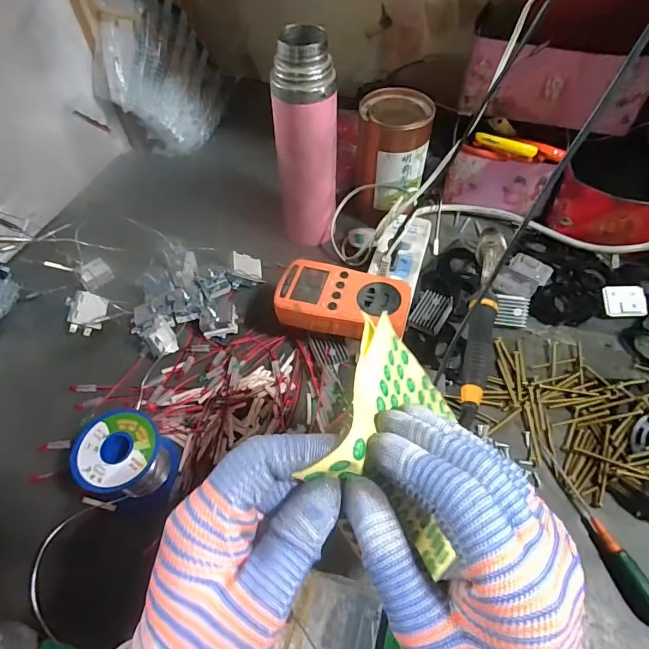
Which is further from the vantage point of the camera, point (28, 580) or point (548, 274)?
point (548, 274)

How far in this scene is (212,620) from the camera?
0.514ft

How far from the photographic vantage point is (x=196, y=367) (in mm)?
437

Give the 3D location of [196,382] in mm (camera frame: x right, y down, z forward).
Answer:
(-131, 59, 427)

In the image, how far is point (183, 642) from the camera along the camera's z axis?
0.509 ft

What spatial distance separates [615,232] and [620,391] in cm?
20.6

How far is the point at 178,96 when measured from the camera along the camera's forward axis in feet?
2.034

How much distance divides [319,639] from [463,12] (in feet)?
2.451

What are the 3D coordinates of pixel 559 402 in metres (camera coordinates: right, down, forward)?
(0.229, 0.076, 0.408)

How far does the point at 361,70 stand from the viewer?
0.699 meters

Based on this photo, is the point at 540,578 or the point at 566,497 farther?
the point at 566,497

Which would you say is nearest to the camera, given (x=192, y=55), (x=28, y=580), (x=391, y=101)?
(x=28, y=580)

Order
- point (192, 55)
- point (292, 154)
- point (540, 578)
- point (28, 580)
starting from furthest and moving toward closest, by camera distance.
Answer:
point (192, 55) > point (292, 154) > point (28, 580) > point (540, 578)

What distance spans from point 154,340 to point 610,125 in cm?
58.4

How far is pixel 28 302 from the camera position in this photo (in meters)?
0.500

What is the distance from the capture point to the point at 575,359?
43.6 cm

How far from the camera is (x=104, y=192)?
0.616 metres

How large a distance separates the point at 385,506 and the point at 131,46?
633mm

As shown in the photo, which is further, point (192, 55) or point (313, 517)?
point (192, 55)

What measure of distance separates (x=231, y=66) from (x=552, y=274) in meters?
0.624

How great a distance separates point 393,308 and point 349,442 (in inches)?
9.02

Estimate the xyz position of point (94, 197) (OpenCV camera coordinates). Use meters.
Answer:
(-0.332, -0.183, 0.606)

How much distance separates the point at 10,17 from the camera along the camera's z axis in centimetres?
47.4
